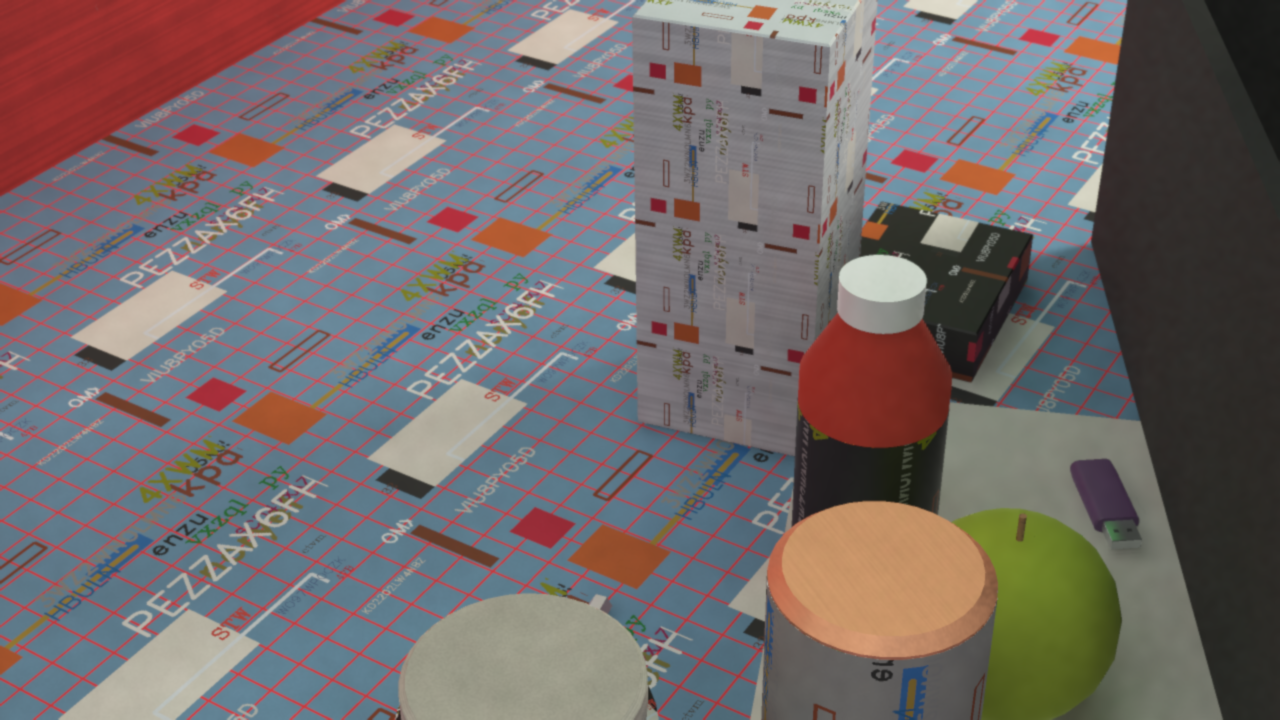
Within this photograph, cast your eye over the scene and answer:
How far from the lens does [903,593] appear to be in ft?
1.714

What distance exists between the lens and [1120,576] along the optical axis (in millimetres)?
708

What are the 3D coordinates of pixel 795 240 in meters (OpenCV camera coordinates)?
(0.060, -0.046, 0.710)

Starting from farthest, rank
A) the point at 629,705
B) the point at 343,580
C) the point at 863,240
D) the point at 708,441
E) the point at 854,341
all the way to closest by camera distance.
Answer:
the point at 863,240
the point at 708,441
the point at 343,580
the point at 854,341
the point at 629,705

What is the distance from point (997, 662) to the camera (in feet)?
1.990

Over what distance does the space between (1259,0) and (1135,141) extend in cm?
8.7

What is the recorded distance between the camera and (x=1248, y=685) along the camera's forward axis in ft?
2.022

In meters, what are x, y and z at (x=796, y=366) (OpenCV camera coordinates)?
(0.063, 0.003, 0.743)

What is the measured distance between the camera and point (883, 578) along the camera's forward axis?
0.528 m

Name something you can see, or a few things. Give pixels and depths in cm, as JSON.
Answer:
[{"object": "plug", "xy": [1107, 502], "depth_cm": 73.2}]

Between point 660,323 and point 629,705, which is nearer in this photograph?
point 629,705

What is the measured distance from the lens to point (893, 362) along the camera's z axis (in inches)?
25.17

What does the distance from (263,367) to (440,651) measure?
32.9 cm

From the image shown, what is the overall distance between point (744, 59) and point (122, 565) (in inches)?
12.13

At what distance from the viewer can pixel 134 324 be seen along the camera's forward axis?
858mm

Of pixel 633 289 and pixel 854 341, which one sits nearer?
pixel 854 341

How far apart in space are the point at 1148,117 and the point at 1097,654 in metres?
0.271

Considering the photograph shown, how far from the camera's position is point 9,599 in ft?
2.316
